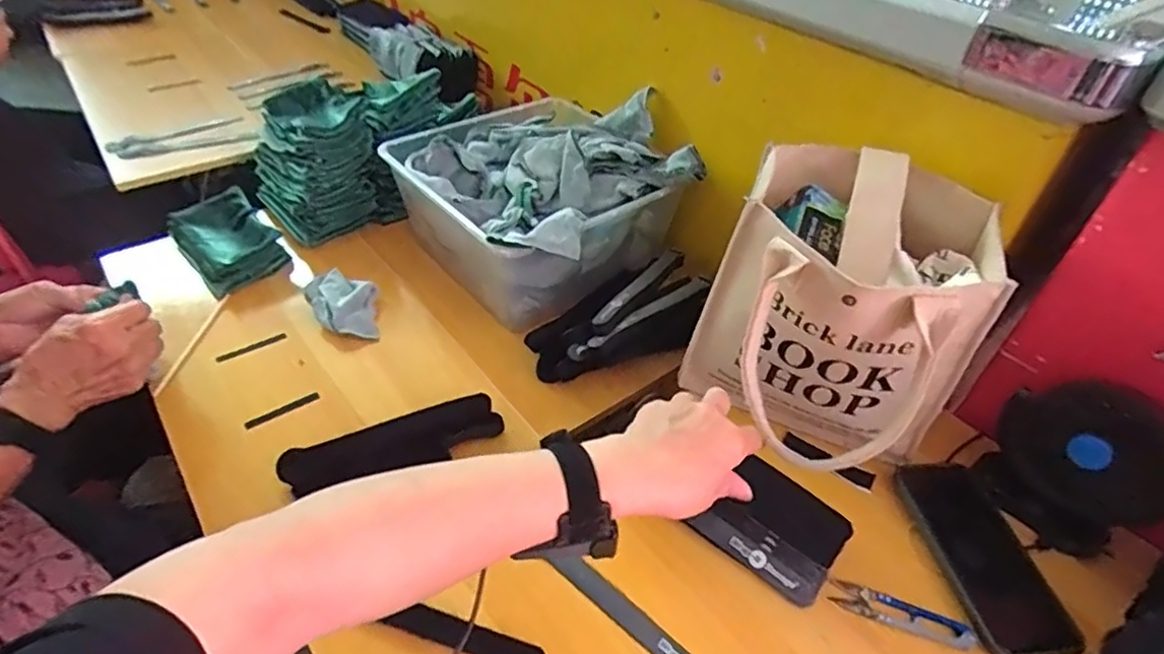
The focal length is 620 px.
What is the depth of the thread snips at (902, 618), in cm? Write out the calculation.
Edge pixels: (831, 584), (977, 637)
True size ≈ 12.0 cm
Size in pixels = √((977 - 831)² + (637 - 584)²) = 155 px
Distance from the camera = focal length × true size / size in pixels = 620 × 12.0 / 155 = 48.0 cm
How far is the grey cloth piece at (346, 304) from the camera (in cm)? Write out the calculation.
Edge pixels: (302, 290), (378, 290)
True size ≈ 9.1 cm
Size in pixels = 378 - 302 = 76 px
Distance from the camera = focal length × true size / size in pixels = 620 × 9.1 / 76 = 74.2 cm
